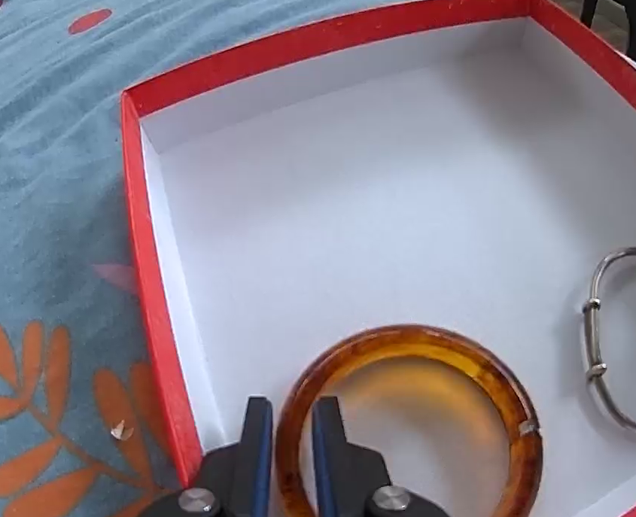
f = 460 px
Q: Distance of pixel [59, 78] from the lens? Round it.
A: 0.27 m.
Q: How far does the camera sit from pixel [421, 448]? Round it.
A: 0.12 m.
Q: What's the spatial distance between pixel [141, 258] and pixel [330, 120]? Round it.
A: 0.11 m.
